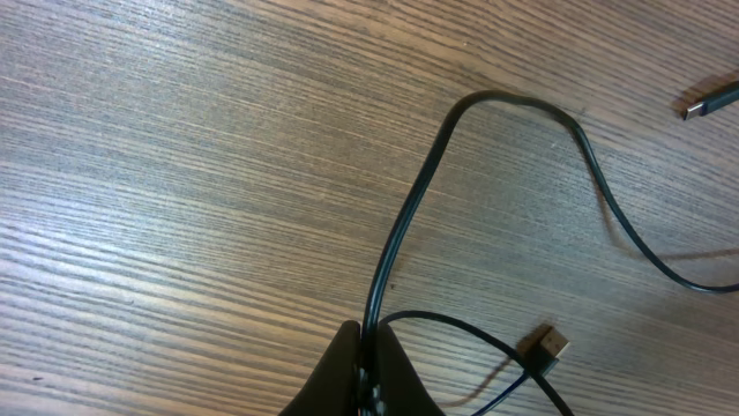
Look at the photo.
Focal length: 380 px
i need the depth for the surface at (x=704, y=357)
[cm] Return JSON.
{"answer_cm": 23.9}
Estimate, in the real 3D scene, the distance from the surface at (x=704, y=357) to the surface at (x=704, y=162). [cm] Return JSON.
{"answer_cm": 13.8}
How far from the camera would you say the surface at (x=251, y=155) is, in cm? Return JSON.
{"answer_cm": 16.6}
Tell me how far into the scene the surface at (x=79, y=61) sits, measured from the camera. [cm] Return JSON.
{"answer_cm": 14.7}
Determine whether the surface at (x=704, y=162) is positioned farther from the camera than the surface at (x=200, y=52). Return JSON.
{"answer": true}
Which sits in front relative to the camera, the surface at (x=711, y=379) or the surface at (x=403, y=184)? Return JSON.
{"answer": "surface at (x=403, y=184)"}
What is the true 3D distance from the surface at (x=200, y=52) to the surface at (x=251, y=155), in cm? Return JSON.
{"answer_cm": 4.5}
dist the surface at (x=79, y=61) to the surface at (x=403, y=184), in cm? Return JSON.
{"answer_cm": 14.2}
